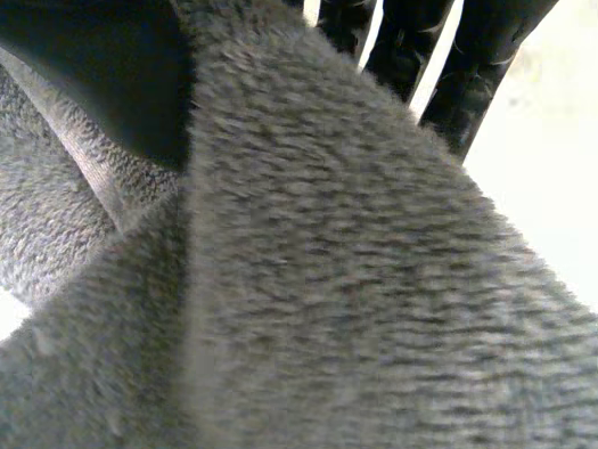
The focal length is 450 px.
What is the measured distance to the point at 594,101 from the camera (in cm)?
64.2

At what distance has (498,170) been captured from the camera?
70.5cm

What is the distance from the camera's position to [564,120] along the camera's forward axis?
2.159 feet

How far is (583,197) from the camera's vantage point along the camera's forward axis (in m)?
0.69

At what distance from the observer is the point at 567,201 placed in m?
0.70

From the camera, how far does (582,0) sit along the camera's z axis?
59.9 centimetres

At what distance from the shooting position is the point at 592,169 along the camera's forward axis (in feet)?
2.21

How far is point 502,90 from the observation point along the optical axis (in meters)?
0.66

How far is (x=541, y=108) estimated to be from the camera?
659 millimetres
